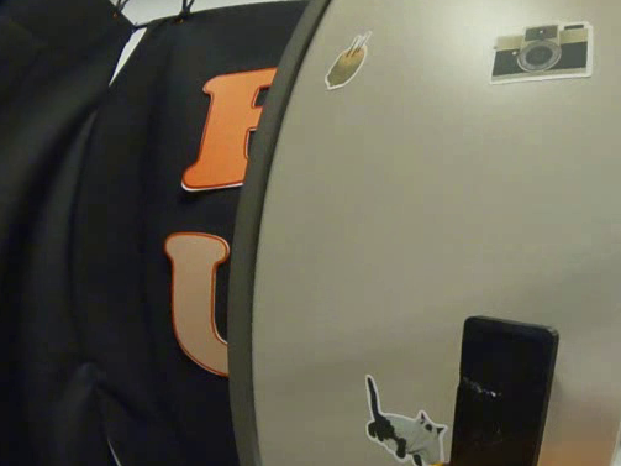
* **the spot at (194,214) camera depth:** 78.9 cm.
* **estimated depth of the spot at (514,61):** 17.3 cm.
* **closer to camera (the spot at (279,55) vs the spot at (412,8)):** The spot at (412,8).
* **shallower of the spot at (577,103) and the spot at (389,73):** The spot at (577,103).
